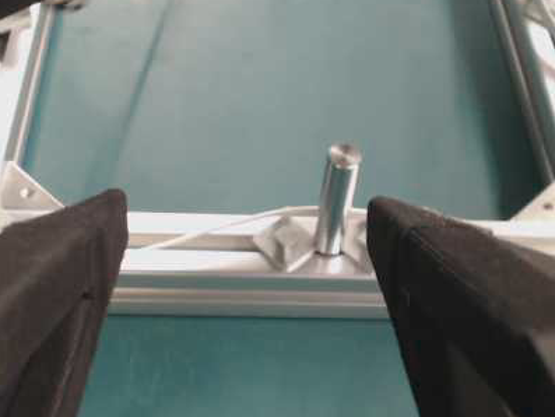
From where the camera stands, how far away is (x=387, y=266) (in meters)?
0.15

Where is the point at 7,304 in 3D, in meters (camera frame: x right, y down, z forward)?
(-0.032, 0.011, 0.104)

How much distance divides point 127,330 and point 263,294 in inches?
2.22

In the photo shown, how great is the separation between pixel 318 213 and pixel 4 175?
13.5 centimetres

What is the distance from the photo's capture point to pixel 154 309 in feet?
1.18

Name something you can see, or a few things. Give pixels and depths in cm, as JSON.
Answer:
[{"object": "pin", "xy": [339, 199], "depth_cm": 32.8}]

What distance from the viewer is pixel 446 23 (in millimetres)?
497

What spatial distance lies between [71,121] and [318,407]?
18.6 centimetres

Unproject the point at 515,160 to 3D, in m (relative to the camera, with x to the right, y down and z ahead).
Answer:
(0.114, -0.023, 0.434)

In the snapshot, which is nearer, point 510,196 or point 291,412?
point 291,412

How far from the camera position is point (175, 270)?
344mm

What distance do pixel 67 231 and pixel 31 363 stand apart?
0.068 feet

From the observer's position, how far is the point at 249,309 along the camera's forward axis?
1.186ft

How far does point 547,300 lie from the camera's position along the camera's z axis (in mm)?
104

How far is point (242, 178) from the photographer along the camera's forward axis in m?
0.41

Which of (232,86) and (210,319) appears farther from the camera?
(232,86)

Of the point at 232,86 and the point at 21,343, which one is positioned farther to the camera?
the point at 232,86

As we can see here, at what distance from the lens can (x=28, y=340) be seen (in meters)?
0.11
